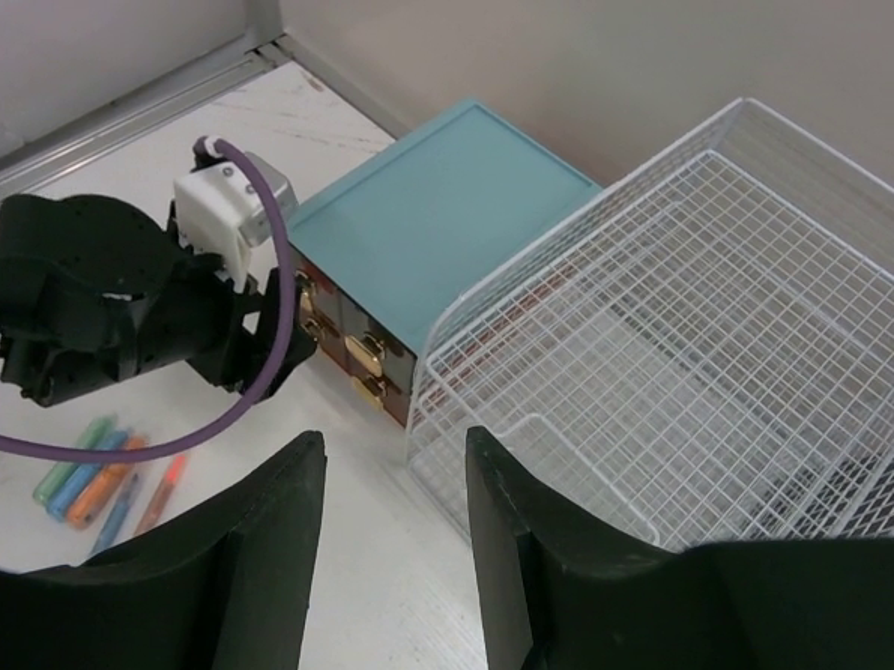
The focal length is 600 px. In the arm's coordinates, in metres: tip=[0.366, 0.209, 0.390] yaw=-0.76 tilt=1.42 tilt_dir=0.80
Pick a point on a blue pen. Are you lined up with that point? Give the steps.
Blue pen: at (84, 473)
Spot straight below the gripper: (372, 633)
Offset right in the image ≈ -0.239 m
Offset up in the image ≈ 0.116 m
Image right, in the arm's axes = (cos(yaw), sin(yaw)) = (cos(-0.76), sin(-0.76)) = (0.725, -0.689)
Image up, in the arm's axes = (-sin(yaw), cos(yaw)) = (0.689, 0.725)
Move = offset right × image right + offset up × image up = -0.239 × (0.725, -0.689) + 0.116 × (0.689, 0.725) = (-0.093, 0.249) m
New position = tip + move = (0.366, 0.209) + (-0.093, 0.249) = (0.273, 0.458) m
Length of the move = √((-0.093)² + 0.249²) = 0.266 m
Lined up (within 0.02 m)? 0.266 ≥ 0.02, so no
